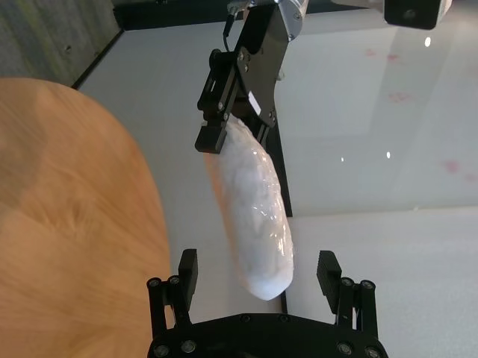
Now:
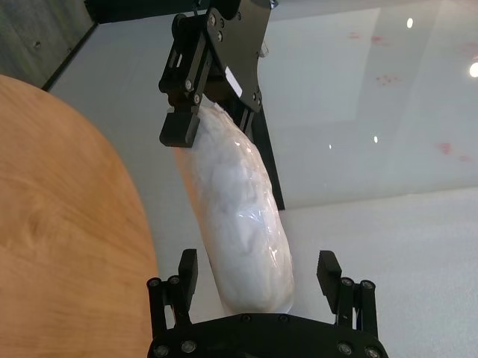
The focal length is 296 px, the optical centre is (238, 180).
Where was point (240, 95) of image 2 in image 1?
[259, 114]
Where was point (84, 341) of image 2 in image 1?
[107, 317]
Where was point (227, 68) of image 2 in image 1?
[250, 92]
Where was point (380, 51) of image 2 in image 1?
[395, 70]
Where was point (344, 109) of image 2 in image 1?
[356, 124]
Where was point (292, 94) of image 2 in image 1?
[306, 107]
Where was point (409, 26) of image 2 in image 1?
[427, 45]
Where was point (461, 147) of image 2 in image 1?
[468, 167]
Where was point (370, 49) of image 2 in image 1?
[385, 67]
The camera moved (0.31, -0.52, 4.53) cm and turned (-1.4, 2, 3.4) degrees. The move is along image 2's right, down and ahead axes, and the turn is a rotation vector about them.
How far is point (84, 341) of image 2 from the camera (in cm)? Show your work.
Same point in image 1: (107, 317)
Lens distortion: small
With the camera's turn undone = (107, 317) rotated by (1.4, -2, -3.4) degrees = (104, 318)
Parallax in y = 318 - 341 = -23 px
Pixels from centre = 318 - 180 = 138 px
Depth = (focal length · move down - pixels from centre · move ahead) / parallax = (296 · (-0.52) - 138 · 4.53) / (-23) = (-153.92 - 625.14) / (-23) = -779.06 / (-23) = 33.9 cm
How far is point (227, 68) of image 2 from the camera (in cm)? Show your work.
Same point in image 1: (250, 92)
Lens distortion: small
With the camera's turn undone = (250, 92) rotated by (1.4, -2, -3.4) degrees = (234, 84)
Parallax in y = 84 - 68 = 16 px
Pixels from centre = 84 - 180 = -96 px
Depth = (focal length · move down - pixels from centre · move ahead) / parallax = (296 · (-0.52) - (-96) · 4.53) / 16 = (-153.92 - (-434.88)) / 16 = 280.96 / 16 = 17.6 cm
